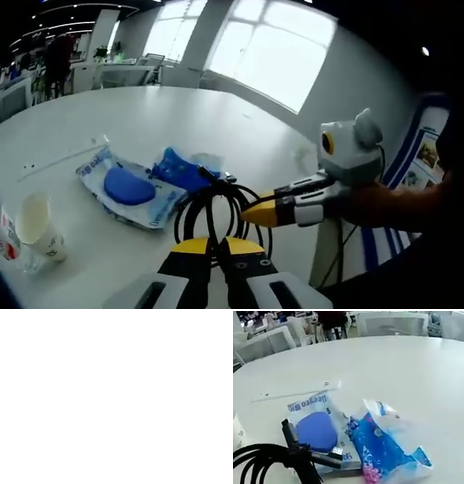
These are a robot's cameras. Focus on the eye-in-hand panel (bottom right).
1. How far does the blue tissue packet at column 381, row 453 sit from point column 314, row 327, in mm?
3132 mm.
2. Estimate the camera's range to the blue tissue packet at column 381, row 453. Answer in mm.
231 mm.
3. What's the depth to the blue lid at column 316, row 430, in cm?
31.1 cm.
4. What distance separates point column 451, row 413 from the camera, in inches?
13.2 in.
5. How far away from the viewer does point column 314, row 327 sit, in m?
2.947 m.
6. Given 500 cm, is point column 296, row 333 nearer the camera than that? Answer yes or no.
Yes.
